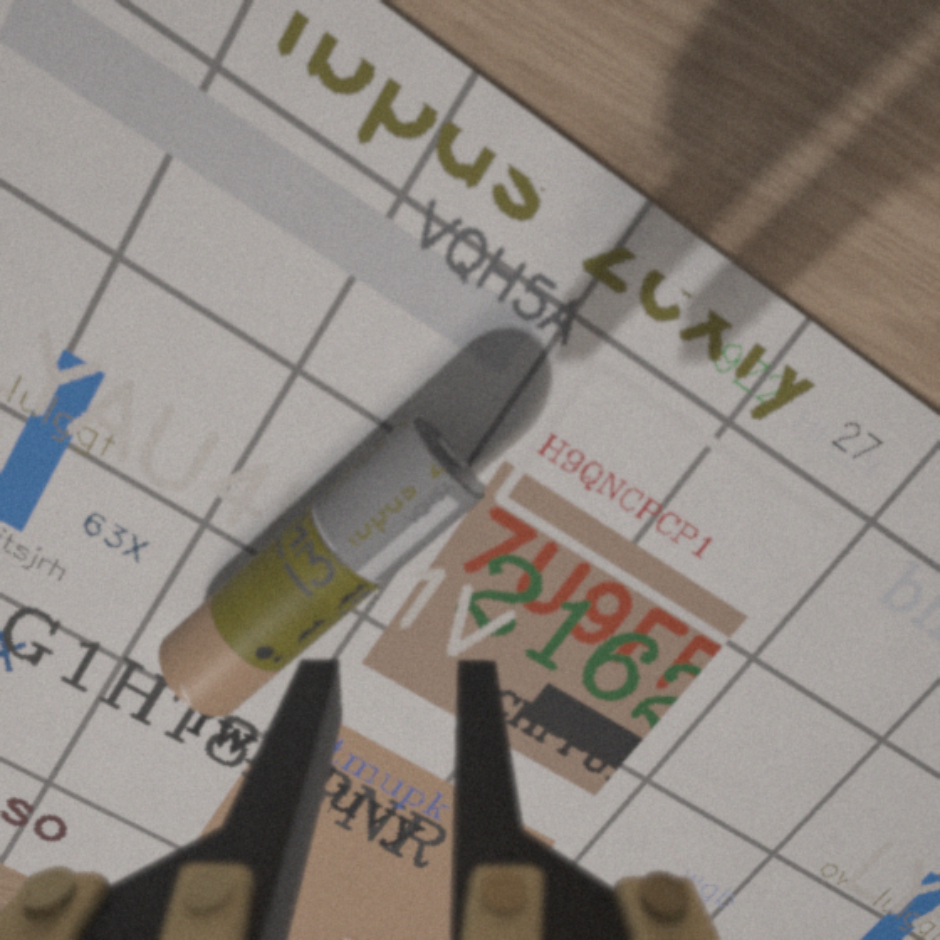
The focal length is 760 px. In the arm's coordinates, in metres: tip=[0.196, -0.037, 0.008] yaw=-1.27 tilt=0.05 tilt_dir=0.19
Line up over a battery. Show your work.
Battery: at (319, 568)
Spot straight below the gripper: (418, 558)
Gap right in the image ~ -0.018 m
Gap up in the image ~ 0.008 m
Image right, in the arm's axes = (cos(yaw), sin(yaw)) = (cos(-1.27), sin(-1.27)) = (0.296, -0.955)
Image up, in the arm's axes = (-sin(yaw), cos(yaw)) = (0.955, 0.296)
Move = gap right * image right + gap up * image up = -0.018 * (0.296, -0.955) + 0.008 * (0.955, 0.296) = (0.002, 0.020) m
Goal = tip + move = (0.196, -0.037) + (0.002, 0.020) = (0.198, -0.017) m
Distance to move = sqrt(0.002**2 + 0.020**2) = 0.02010 m
Lined up before the move (within 0.02 m)? 0.02010 >= 0.02, so no
